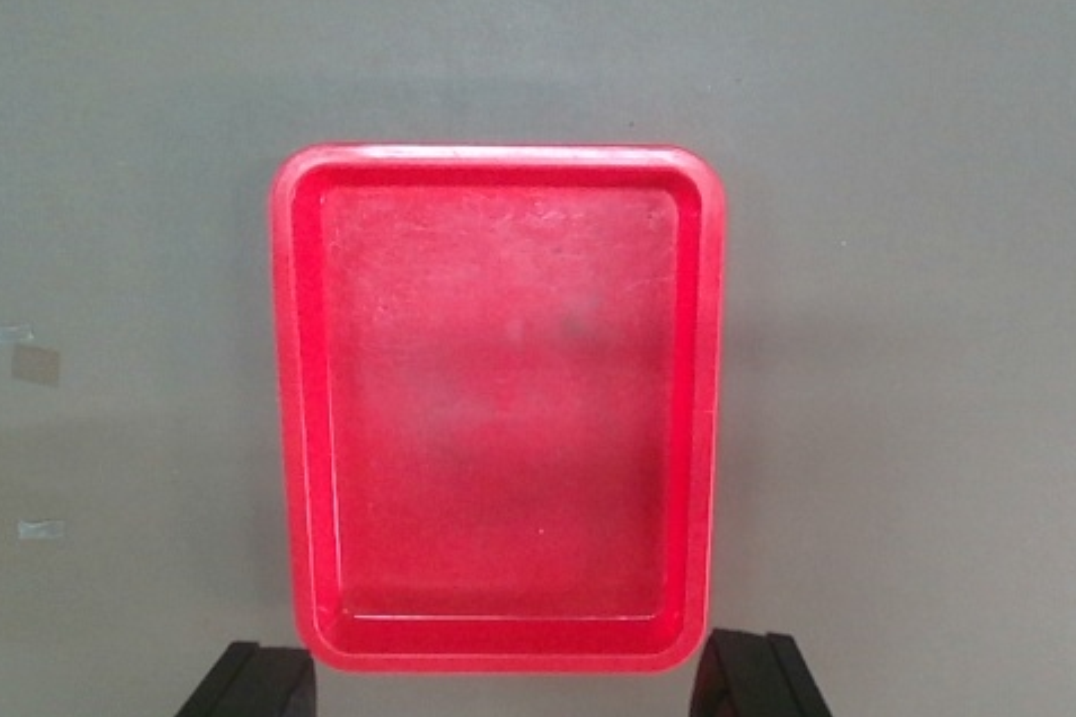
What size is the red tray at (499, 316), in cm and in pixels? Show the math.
Physical size ≈ 32.8 cm
Opposite edges: (498, 147), (498, 670)
Size in pixels = 670 - 147 = 523 px
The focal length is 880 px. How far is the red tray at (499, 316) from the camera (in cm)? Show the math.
Distance = focal length * physical size / size in pixels = 880 * 32.8 / 523 = 55.2 cm
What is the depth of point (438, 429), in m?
0.56
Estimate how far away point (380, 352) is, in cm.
55.0
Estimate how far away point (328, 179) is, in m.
0.51
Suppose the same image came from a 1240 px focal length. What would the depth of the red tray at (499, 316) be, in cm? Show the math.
Distance = focal length * physical size / size in pixels = 1240 * 32.8 / 523 = 77.8 cm
